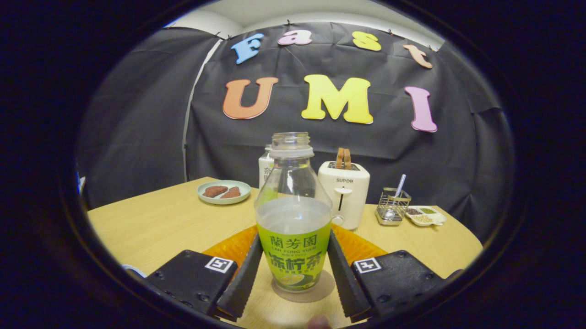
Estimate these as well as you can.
Based on this photo, what's the distance between the white toaster located at (344, 193) and the orange mat located at (231, 246) (cm)? Tell me briefly.
I get 25.0 cm.
What's the depth to the orange mat located at (231, 246) (cm)? Tell me briefly.
Depth: 9.0 cm.
For this photo, is point (286, 177) or the white carton located at (265, 171) closer to the camera? Tell me briefly.
Point (286, 177) is closer to the camera.
Who's farther from the camera here, the white toaster located at (344, 193) or point (297, 186)? Tell me briefly.
The white toaster located at (344, 193), by depth.
